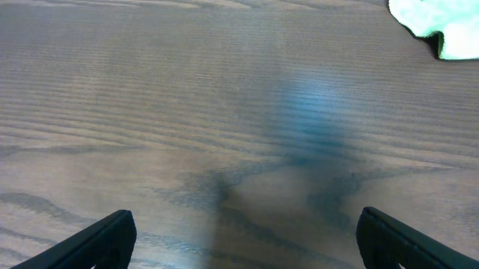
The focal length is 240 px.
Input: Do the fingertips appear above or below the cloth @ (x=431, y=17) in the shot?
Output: Below.
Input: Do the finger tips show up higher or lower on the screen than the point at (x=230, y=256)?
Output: Higher.
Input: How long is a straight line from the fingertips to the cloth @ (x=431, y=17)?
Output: About 298mm.
